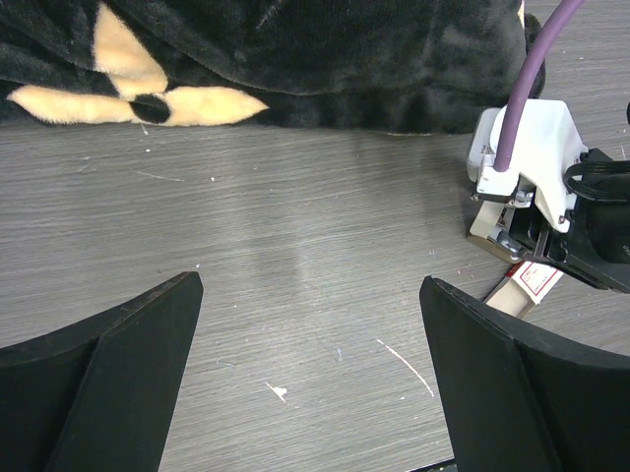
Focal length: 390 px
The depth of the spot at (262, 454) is 0.324m.
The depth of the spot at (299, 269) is 0.335m.
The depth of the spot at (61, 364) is 0.067m.
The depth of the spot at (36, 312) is 0.293m.
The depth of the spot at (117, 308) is 0.104m.
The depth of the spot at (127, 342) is 0.091m.
